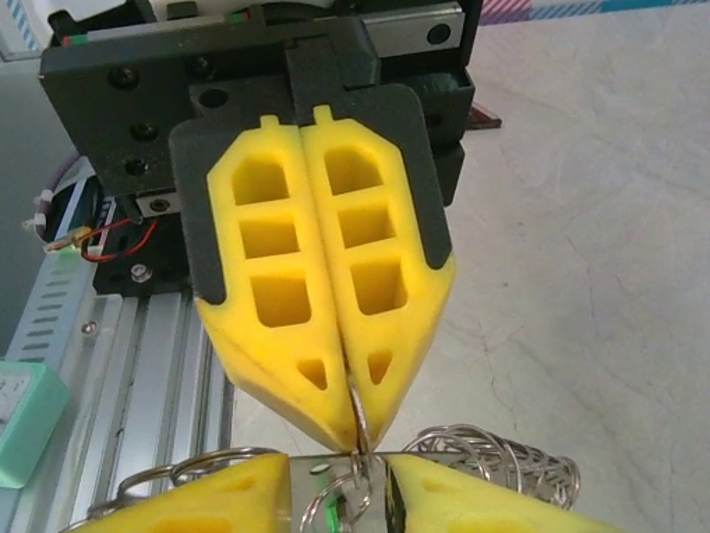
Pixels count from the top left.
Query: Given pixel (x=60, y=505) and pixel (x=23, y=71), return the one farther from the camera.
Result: pixel (x=23, y=71)
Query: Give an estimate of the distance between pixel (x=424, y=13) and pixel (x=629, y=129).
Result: roughly 15.8 inches
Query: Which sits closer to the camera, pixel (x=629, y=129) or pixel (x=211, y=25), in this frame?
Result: pixel (x=211, y=25)
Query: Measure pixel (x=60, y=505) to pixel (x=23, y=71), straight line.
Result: roughly 20.8 inches
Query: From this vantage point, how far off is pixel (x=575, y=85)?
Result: roughly 20.6 inches
